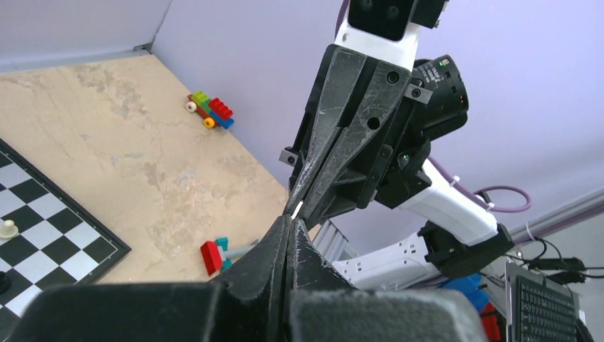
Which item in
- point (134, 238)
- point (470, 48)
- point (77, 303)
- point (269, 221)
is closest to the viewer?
point (77, 303)

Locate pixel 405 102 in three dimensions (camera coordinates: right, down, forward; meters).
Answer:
(0.069, -0.050, 0.215)

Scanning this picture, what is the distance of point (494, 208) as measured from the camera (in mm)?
474

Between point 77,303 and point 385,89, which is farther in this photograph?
point 385,89

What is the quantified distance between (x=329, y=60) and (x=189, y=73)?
0.815 meters

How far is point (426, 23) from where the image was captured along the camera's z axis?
0.642 ft

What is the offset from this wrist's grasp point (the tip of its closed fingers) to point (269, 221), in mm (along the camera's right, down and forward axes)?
(-89, 101, 647)

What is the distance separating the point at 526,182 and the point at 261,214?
0.632m

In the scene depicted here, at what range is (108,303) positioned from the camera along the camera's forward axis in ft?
0.107

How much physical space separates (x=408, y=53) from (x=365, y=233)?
749 mm

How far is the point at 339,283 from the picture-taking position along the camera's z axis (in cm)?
7.4

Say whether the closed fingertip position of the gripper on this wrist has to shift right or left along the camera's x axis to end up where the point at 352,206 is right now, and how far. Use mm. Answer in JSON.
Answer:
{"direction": "right", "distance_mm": 39}

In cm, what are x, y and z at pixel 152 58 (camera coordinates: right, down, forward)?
(-44.2, -33.0, 86.7)

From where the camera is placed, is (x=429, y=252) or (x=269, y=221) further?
(x=269, y=221)

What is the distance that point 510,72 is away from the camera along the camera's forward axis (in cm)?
61.9

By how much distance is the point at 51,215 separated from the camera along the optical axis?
0.482 m

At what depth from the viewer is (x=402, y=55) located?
0.205m

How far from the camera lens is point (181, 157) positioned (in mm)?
734

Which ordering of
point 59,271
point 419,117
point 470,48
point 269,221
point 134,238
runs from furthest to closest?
1. point 269,221
2. point 470,48
3. point 134,238
4. point 59,271
5. point 419,117

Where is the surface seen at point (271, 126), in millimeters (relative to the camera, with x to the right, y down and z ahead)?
(-99, -134, 867)

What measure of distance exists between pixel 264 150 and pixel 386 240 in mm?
441

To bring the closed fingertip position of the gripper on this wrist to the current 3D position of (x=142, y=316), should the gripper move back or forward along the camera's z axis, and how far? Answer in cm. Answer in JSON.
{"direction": "back", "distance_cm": 11.7}

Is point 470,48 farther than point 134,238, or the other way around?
point 470,48

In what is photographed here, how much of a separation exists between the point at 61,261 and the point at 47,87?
0.386 m

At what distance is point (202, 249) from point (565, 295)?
0.871 metres

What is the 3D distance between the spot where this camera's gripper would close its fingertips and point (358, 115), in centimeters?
8.2

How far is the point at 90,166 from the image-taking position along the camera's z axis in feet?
1.919
